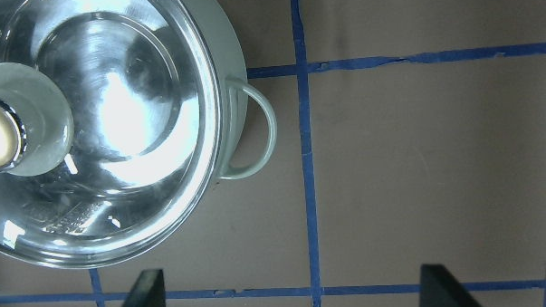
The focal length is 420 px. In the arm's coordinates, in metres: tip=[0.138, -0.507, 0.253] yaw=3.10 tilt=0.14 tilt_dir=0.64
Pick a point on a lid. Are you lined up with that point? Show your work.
Lid: at (121, 88)
Where the gripper would land: (298, 137)
Offset right in the picture ~ -0.146 m
Offset up in the picture ~ 0.055 m
Picture right, in the arm's axes = (cos(yaw), sin(yaw)) = (cos(3.10), sin(3.10)) = (-0.999, 0.042)
Picture up, in the arm's axes = (-sin(yaw), cos(yaw)) = (-0.042, -0.999)
Move = offset right * picture right + offset up * picture up = -0.146 * (-0.999, 0.042) + 0.055 * (-0.042, -0.999) = (0.144, -0.061) m
New position = tip + move = (0.138, -0.507) + (0.144, -0.061) = (0.282, -0.568) m
Distance to move = sqrt(0.144**2 + (-0.061)**2) = 0.156 m
Lined up (within 0.02 m)? 0.156 >= 0.02, so no
